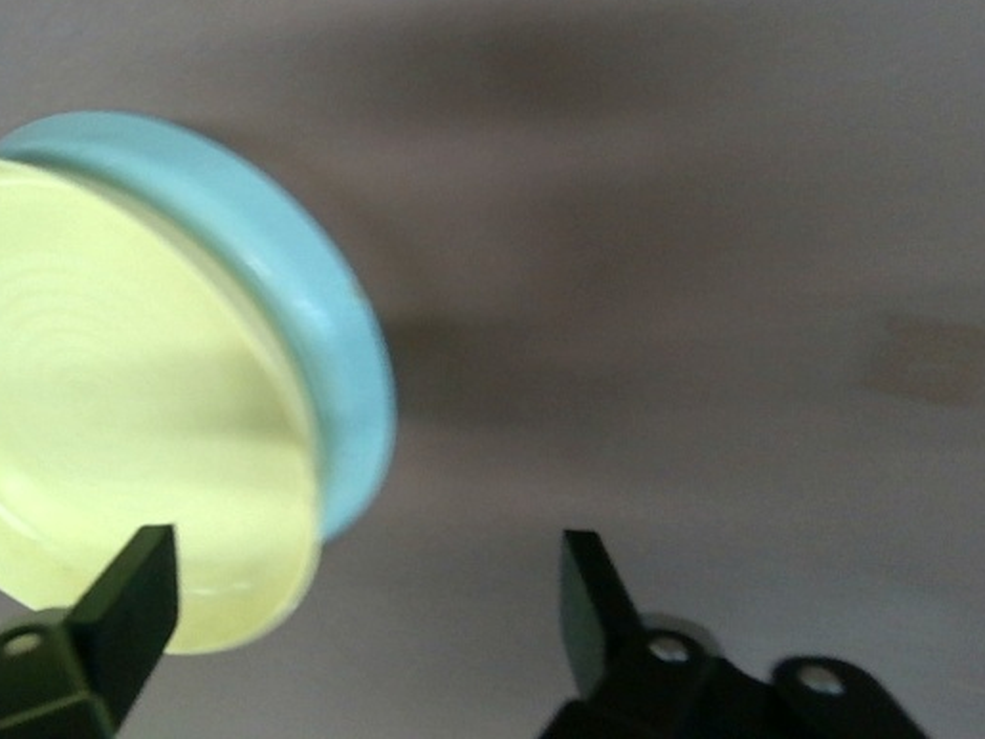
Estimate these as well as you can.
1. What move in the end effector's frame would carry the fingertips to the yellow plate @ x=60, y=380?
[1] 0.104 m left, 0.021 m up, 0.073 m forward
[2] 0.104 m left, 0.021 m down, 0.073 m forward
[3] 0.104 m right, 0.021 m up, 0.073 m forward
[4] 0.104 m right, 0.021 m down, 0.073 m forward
1
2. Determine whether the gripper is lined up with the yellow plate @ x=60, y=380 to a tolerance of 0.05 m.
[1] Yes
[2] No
2
